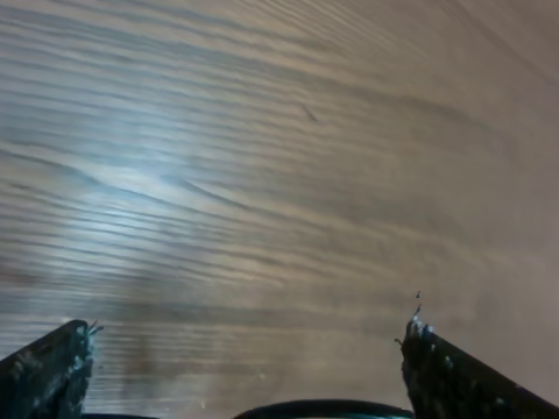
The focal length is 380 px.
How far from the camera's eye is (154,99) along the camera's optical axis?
0.21 m

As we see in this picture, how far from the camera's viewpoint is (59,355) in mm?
77

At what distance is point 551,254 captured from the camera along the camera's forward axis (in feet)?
1.49

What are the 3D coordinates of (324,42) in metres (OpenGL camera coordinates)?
(0.032, 0.121, -0.276)

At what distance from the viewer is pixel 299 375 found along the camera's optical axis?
0.27m

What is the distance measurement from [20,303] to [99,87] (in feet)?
0.39

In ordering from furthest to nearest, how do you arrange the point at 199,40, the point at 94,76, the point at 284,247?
the point at 284,247 → the point at 199,40 → the point at 94,76

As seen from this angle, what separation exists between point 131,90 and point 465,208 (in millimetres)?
311

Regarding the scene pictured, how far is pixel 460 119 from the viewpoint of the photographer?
1.187ft

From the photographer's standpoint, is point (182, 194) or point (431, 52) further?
point (431, 52)

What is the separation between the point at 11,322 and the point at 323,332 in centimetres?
19.5

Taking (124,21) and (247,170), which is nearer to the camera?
(124,21)

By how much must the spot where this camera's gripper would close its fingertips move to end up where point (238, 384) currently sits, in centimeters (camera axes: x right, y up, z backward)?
(-1.9, -7.9, -14.7)

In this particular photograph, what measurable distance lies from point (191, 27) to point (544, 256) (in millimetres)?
448

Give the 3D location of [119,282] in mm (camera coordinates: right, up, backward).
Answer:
(-88, -40, -202)

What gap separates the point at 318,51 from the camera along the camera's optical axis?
0.896 ft

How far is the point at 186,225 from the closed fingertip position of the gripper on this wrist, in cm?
13.8

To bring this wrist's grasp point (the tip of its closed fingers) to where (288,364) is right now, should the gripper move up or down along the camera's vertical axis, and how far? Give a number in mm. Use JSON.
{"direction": "down", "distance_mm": 74}

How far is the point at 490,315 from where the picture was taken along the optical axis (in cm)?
39.1

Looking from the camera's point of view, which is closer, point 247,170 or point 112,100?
point 112,100

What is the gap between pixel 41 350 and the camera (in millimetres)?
71

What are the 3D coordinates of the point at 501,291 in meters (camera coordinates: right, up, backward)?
(0.226, -0.084, -0.401)

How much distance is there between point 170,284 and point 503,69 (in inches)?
15.42

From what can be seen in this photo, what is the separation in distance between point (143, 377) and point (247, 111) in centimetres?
17.2

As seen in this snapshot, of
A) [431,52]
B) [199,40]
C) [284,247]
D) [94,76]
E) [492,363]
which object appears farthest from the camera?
[492,363]

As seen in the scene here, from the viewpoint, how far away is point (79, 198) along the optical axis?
19.1 centimetres

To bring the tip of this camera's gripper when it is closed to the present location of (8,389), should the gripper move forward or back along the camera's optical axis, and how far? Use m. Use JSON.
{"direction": "back", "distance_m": 0.034}
